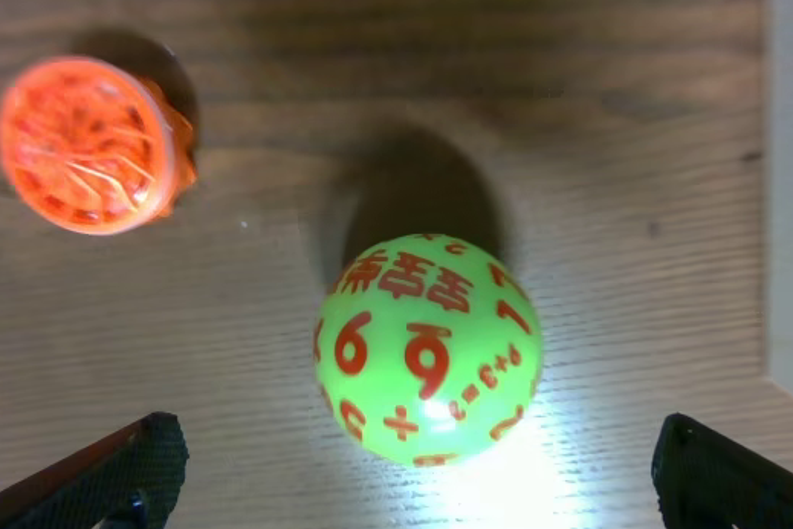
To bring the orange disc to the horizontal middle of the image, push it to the right.
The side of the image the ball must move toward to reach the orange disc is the left.
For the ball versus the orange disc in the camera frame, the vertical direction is down.
